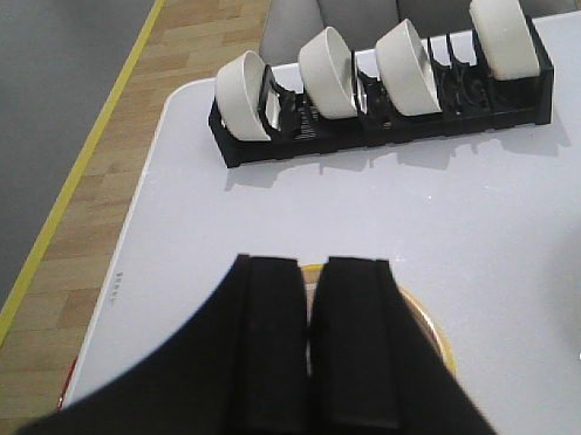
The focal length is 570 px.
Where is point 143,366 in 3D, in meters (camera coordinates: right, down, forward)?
(-0.019, 0.019, 0.078)

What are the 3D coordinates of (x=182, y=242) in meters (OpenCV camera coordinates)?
(-0.126, 0.029, 0.678)

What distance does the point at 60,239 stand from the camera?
6.467ft

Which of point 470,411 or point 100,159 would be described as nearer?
point 470,411

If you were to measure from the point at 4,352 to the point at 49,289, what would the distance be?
0.213m

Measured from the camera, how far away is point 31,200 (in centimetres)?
214.6

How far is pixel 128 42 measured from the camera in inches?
111.71

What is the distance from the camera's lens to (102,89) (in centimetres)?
258.0

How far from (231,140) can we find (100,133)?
179.0cm

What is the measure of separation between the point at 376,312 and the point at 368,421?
25mm

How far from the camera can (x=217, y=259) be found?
2.126 ft

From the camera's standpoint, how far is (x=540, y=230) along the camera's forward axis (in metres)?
0.565

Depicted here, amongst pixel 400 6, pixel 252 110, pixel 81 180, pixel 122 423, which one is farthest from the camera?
pixel 81 180

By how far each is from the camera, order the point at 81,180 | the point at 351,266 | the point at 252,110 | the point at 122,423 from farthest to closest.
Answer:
the point at 81,180 > the point at 252,110 > the point at 351,266 > the point at 122,423

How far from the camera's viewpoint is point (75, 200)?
2095mm

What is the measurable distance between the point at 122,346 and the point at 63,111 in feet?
7.140

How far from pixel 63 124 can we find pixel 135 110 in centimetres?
31.5

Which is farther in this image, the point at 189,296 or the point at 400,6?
the point at 400,6

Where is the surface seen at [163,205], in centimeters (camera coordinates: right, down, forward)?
(-15.9, -1.6, 73.0)

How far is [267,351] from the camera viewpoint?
0.284 feet

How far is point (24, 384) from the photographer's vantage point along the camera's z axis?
5.278 ft

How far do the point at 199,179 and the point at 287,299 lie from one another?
65.8 cm

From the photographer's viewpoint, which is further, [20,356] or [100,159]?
[100,159]
